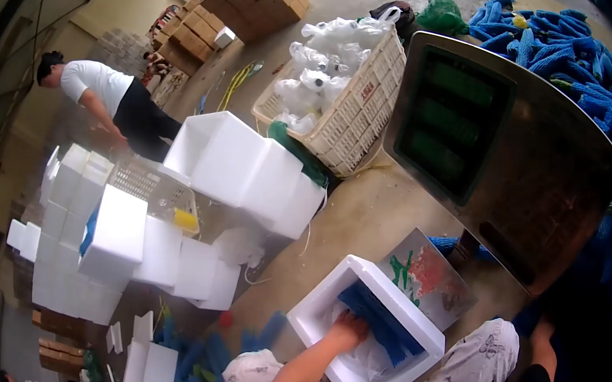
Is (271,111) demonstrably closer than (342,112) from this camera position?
No

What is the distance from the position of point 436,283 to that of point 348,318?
24.9cm

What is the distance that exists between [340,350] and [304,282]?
0.36m

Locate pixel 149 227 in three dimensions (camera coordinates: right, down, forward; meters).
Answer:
(-0.519, 0.132, 0.685)

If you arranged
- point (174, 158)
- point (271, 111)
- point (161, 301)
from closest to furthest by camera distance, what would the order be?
point (174, 158)
point (271, 111)
point (161, 301)

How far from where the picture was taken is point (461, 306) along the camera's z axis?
1.554 ft

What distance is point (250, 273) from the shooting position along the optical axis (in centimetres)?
97.3

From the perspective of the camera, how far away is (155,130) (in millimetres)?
1175

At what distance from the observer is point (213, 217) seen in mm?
1411

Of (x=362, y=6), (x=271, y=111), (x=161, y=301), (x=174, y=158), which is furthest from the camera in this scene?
(x=362, y=6)

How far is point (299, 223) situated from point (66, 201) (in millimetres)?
1566

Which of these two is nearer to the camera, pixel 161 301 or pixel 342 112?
pixel 342 112

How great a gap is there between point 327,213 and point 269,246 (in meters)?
0.27

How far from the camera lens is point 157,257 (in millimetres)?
693

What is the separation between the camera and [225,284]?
2.981 feet

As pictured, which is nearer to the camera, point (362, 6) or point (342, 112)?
point (342, 112)

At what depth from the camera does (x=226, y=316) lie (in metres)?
0.93

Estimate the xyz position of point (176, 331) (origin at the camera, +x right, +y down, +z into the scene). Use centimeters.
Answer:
(-65.8, 77.5, 100.0)

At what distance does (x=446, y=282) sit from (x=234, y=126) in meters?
0.70

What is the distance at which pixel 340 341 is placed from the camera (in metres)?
0.47

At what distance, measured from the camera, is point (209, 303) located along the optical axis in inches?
33.67

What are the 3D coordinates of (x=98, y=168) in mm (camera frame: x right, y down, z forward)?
(-1448, -132, 1233)

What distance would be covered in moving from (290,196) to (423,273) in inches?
19.18
